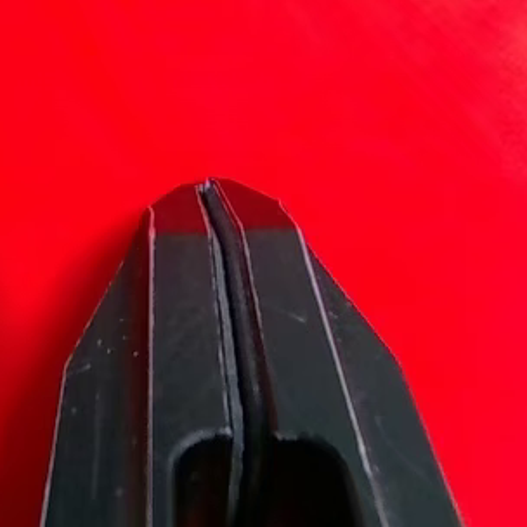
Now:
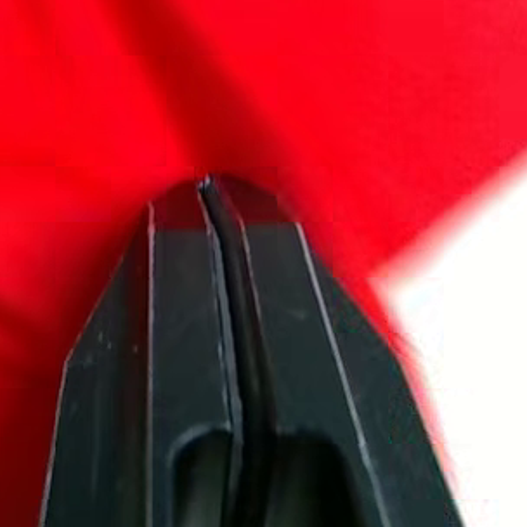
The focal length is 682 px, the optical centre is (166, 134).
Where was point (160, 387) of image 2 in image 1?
on the gripper
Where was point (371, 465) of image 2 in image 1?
on the gripper
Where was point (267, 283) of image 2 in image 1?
on the gripper
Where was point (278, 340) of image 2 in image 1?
on the gripper
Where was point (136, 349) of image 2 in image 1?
on the gripper
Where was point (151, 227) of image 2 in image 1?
on the gripper
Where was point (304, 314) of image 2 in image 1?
on the gripper
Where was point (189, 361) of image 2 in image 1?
on the gripper
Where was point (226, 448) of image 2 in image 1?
on the gripper
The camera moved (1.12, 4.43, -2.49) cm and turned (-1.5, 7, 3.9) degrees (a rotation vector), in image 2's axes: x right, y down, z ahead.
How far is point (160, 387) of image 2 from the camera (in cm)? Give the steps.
Match in image 1: it moves with the camera, so can't triangulate
Estimated depth ≈ 5.8 cm
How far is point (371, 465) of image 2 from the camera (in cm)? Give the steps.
Match in image 1: it moves with the camera, so can't triangulate
Estimated depth ≈ 5.3 cm
